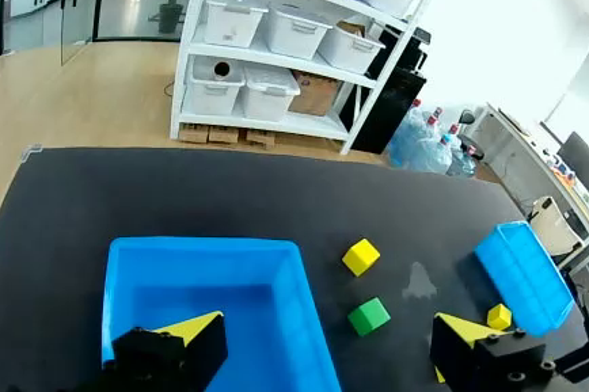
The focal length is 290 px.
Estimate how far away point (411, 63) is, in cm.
158.9
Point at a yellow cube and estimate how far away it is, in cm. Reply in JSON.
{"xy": [361, 255], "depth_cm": 34.8}
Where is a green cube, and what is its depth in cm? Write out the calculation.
Pixel: (371, 315)
Endpoints: (353, 326), (383, 307)
Size in the image = √((383 − 353)² + (326 − 307)²) = 36 px
True size ≈ 3.9 cm
Depth = focal length × true size ÷ size in the image = 290 × 3.9 ÷ 36 = 31.4 cm
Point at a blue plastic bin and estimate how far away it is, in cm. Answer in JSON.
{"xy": [524, 274], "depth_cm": 40.1}
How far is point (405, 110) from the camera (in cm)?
181.8
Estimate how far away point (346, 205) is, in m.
0.439
